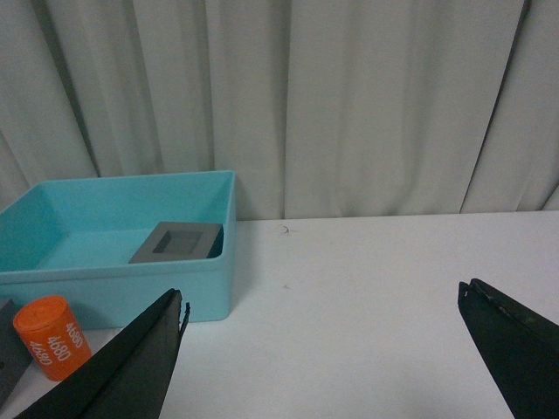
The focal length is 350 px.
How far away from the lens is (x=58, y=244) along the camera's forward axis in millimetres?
574

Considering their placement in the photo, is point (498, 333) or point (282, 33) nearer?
point (498, 333)

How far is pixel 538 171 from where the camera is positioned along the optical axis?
23.10 inches

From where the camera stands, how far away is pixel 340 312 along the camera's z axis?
1.450 ft

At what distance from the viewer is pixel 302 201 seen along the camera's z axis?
2.002 feet

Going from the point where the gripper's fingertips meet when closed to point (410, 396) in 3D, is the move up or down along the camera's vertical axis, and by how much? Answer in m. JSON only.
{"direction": "down", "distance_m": 0.161}

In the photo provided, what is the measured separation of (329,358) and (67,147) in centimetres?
49.7

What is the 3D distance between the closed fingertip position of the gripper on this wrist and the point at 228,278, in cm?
32.6

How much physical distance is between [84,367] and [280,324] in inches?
14.74

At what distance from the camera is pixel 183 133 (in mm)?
535

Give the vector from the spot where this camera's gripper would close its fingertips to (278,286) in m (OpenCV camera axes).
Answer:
(-0.011, 0.079, 0.384)

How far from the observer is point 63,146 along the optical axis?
54.1 cm

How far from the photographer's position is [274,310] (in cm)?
44.7

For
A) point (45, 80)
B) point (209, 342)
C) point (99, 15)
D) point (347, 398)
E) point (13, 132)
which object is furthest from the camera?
point (13, 132)

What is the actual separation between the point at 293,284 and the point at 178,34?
37.0 cm

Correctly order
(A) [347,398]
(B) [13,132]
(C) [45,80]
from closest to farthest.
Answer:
(A) [347,398] → (C) [45,80] → (B) [13,132]

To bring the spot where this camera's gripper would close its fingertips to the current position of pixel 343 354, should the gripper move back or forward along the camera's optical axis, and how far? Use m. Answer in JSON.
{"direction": "forward", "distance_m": 0.288}

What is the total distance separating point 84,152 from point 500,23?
2.073 ft

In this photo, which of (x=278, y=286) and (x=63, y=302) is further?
(x=278, y=286)

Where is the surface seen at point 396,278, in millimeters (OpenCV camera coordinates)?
(166, 92, 495)

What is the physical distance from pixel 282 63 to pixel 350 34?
0.099 metres

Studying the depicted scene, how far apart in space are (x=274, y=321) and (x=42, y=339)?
9.61 inches

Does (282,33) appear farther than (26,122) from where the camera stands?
No

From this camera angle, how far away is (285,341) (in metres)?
0.405

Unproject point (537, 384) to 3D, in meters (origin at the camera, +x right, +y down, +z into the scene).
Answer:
(0.056, 0.037, 0.075)

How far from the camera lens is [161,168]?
0.585m

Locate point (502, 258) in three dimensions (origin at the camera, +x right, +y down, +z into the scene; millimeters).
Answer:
(339, 69, 525)
